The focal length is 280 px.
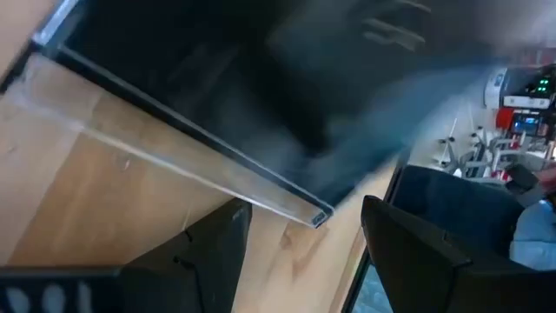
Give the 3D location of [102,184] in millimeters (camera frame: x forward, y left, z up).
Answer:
(74, 47, -7)

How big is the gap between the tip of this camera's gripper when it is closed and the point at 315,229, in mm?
43

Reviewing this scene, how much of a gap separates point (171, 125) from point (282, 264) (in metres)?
0.088

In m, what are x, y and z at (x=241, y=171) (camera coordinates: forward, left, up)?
(0.106, 0.014, -0.005)

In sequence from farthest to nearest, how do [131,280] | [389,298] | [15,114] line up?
[389,298] → [15,114] → [131,280]

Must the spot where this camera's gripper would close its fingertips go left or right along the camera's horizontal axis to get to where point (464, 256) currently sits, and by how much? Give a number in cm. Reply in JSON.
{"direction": "right", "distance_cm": 3.1}

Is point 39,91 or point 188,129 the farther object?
point 188,129

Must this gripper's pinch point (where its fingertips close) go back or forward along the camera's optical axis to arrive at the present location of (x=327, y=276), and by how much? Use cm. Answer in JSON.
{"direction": "forward", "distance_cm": 5.7}

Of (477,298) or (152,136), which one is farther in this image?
(152,136)

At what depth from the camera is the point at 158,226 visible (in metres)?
0.087

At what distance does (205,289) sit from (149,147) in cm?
4.3

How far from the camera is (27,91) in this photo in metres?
0.061

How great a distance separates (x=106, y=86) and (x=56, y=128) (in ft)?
0.049

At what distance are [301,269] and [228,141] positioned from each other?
87mm

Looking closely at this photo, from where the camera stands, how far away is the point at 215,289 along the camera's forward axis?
0.070 m

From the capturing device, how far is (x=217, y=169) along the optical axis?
9.8 centimetres

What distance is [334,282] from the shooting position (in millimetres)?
174

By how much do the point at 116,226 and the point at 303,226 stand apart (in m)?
0.086

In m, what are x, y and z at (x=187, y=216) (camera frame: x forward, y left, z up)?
(0.094, 0.031, -0.019)

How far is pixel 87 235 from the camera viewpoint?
0.242 feet

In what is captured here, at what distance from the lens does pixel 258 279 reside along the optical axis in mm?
127

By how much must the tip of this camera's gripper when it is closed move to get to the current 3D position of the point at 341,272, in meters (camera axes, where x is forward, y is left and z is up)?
(0.067, -0.029, -0.052)

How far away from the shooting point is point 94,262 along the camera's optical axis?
7.6cm

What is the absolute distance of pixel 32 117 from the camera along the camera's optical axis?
6.2 cm

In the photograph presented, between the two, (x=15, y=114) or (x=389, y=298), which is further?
(x=389, y=298)

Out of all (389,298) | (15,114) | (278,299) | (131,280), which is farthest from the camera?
(278,299)
